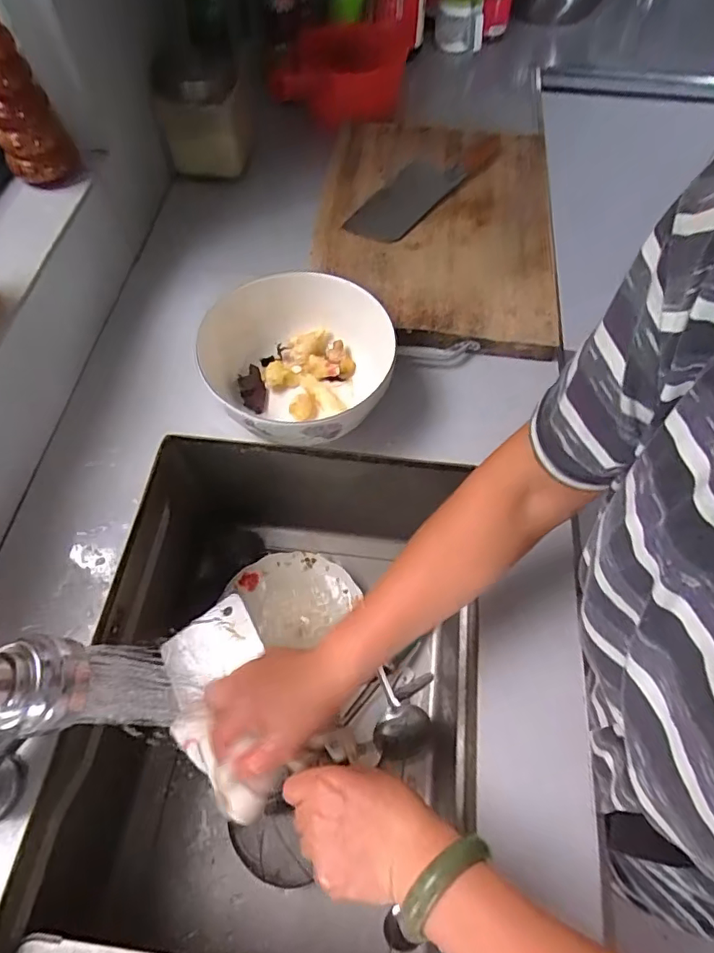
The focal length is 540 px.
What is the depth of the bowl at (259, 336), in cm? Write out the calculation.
Edges: (195, 355), (396, 355)
True span ≈ 22.1 cm
Apparent span = 396 − 195 = 201 px
Distance from the camera = focal length × true span / apparent span = 540 × 22.1 / 201 = 59.4 cm
